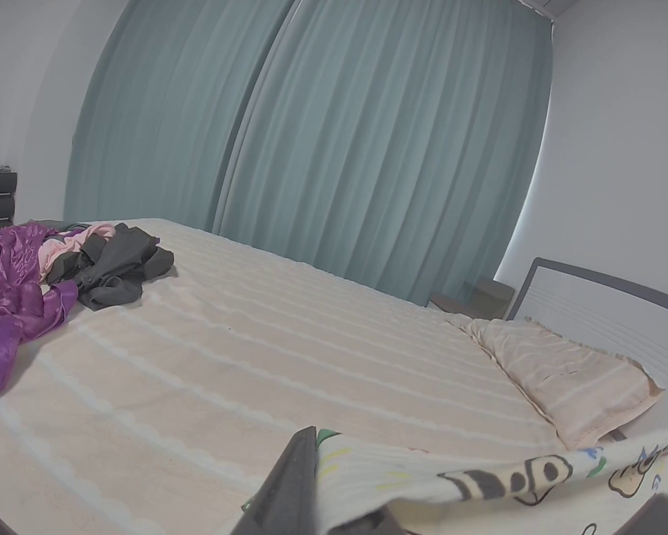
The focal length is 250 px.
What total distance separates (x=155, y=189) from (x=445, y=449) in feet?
6.325

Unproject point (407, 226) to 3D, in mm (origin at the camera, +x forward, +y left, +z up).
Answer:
(1413, -424, 239)

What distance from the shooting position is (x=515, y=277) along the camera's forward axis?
48.06 inches

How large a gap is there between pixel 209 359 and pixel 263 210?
1.230 m

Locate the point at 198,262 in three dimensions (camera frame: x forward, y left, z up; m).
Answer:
(0.670, 0.397, 0.023)

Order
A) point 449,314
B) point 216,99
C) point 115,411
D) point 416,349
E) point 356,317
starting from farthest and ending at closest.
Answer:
point 216,99 > point 449,314 > point 356,317 > point 416,349 > point 115,411

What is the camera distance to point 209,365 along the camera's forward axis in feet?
0.914

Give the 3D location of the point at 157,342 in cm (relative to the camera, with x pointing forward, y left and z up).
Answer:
(27.8, 24.2, -9.5)

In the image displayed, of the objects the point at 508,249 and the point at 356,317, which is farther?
the point at 508,249

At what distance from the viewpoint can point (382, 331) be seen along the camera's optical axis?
62.3 centimetres

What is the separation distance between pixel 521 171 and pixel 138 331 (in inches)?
75.93

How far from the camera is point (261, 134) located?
4.345ft

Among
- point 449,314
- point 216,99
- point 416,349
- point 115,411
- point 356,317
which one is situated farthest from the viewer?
point 216,99

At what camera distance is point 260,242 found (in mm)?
1435

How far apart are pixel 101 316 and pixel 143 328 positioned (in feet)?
0.239

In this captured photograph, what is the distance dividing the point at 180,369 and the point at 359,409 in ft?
0.781

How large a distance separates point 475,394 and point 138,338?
0.616 m

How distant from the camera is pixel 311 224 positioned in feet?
4.637

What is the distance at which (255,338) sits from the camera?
38.7cm

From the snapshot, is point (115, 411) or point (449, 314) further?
point (449, 314)

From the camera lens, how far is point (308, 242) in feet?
4.686

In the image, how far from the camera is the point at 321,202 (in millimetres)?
1394
